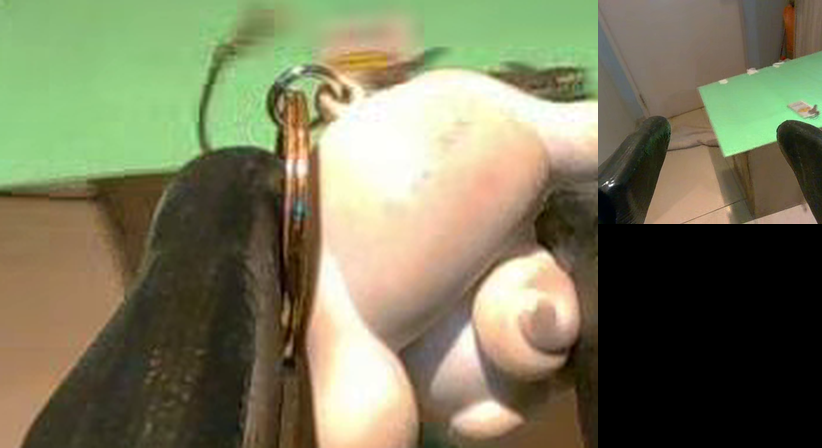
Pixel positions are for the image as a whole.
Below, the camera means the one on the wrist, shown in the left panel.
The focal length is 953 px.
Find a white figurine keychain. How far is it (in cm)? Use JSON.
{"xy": [444, 174], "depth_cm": 9.2}
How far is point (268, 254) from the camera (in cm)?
8.4
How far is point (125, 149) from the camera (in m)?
0.466
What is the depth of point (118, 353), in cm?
6.6
